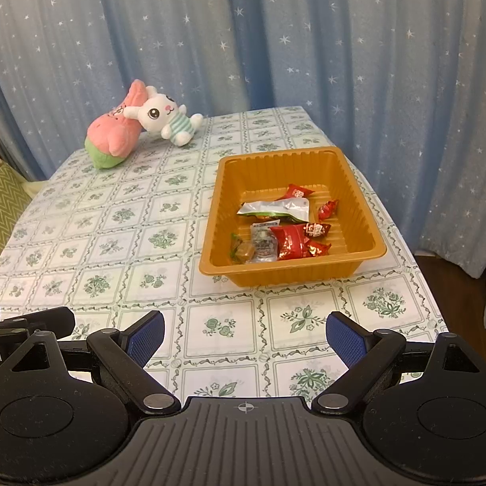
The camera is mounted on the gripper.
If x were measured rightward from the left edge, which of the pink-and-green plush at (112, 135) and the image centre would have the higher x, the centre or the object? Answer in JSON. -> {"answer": "the centre"}
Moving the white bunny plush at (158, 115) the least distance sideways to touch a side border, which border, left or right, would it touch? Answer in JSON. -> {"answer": "left"}
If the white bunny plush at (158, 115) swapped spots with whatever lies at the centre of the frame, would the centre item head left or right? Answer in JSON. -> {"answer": "left"}
